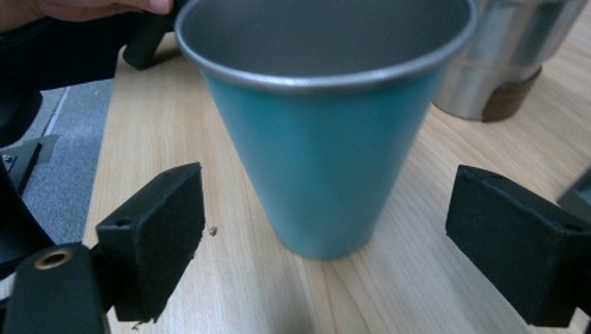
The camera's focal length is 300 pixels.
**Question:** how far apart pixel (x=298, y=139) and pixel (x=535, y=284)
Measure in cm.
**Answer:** 6.3

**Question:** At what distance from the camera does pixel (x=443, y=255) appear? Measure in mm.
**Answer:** 151

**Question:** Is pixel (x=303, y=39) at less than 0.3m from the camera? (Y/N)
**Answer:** Y.

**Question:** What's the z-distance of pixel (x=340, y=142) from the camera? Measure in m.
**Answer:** 0.082

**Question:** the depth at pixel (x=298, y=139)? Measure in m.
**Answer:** 0.082

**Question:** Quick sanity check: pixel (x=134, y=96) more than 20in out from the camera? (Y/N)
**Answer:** N.

